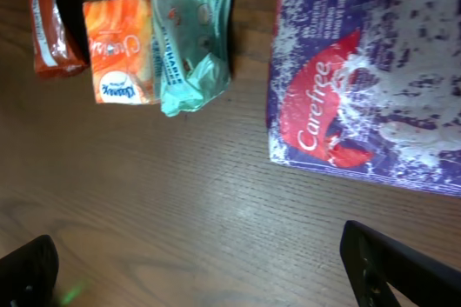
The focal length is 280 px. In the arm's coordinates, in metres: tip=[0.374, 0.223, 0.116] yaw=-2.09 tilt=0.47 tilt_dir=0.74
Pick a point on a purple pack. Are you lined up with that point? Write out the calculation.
Purple pack: pixel (370, 110)
Going straight down, the gripper lands at: (266, 154)
Gap right in the picture ≈ 0.051 m
Gap up in the picture ≈ 0.043 m
Picture right, in the arm's axes = (cos(yaw), sin(yaw)) = (cos(-2.09), sin(-2.09)) = (-0.496, -0.868)
Picture up, in the arm's axes = (-sin(yaw), cos(yaw)) = (0.868, -0.496)
Move = gap right × picture right + gap up × picture up = 0.051 × (-0.496, -0.868) + 0.043 × (0.868, -0.496) = (0.012, -0.066) m
New position = tip + move = (0.374, 0.223) + (0.012, -0.066) = (0.386, 0.157) m
Length of the move = √(0.012² + (-0.066)²) = 0.067 m
Lined up (within 0.02 m)? 0.067 ≥ 0.02, so no
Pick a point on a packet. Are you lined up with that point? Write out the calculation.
Packet: pixel (118, 24)
Going straight down, the gripper lands at: (266, 154)
Gap right in the picture ≈ -0.098 m
Gap up in the picture ≈ 0.088 m
Picture right, in the arm's axes = (cos(yaw), sin(yaw)) = (cos(-2.09), sin(-2.09)) = (-0.496, -0.868)
Picture up, in the arm's axes = (-sin(yaw), cos(yaw)) = (0.868, -0.496)
Move = gap right × picture right + gap up × picture up = -0.098 × (-0.496, -0.868) + 0.088 × (0.868, -0.496) = (0.125, 0.041) m
New position = tip + move = (0.374, 0.223) + (0.125, 0.041) = (0.499, 0.264) m
Length of the move = √(0.125² + 0.041²) = 0.132 m
Lined up (within 0.02 m)? 0.132 ≥ 0.02, so no
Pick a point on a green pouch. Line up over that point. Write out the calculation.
Green pouch: pixel (190, 15)
Going straight down, the gripper lands at: (266, 154)
Gap right in the picture ≈ -0.045 m
Gap up in the picture ≈ 0.089 m
Picture right, in the arm's axes = (cos(yaw), sin(yaw)) = (cos(-2.09), sin(-2.09)) = (-0.496, -0.868)
Picture up, in the arm's axes = (-sin(yaw), cos(yaw)) = (0.868, -0.496)
Move = gap right × picture right + gap up × picture up = -0.045 × (-0.496, -0.868) + 0.089 × (0.868, -0.496) = (0.100, -0.005) m
New position = tip + move = (0.374, 0.223) + (0.100, -0.005) = (0.474, 0.218) m
Length of the move = √(0.100² + (-0.005)²) = 0.100 m
Lined up already (within 0.02 m)? 0.100 ≥ 0.02, so no
